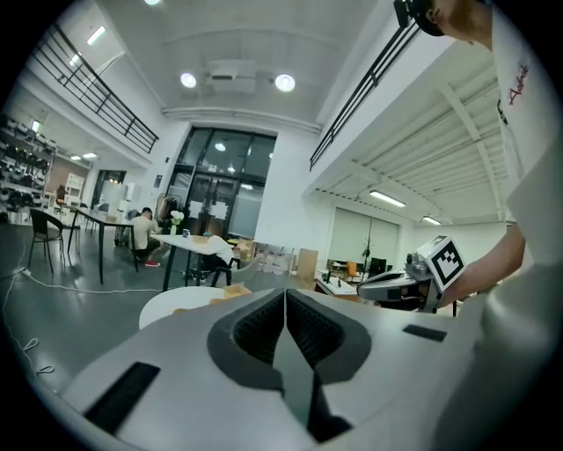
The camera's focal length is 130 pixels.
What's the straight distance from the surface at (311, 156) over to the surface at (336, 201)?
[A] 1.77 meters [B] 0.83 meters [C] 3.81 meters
[A] 1.77 meters

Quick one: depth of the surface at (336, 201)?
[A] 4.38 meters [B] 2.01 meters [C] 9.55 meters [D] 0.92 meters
[A] 4.38 meters

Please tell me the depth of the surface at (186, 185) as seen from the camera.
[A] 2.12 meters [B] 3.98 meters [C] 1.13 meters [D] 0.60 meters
[B] 3.98 meters

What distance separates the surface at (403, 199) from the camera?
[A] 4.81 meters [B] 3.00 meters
[B] 3.00 meters

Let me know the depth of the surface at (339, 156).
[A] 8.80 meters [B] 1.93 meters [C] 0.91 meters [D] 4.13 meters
[B] 1.93 meters

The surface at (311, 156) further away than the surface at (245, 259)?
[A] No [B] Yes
[B] Yes

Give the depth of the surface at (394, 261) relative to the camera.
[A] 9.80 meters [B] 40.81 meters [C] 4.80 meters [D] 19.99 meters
[C] 4.80 meters

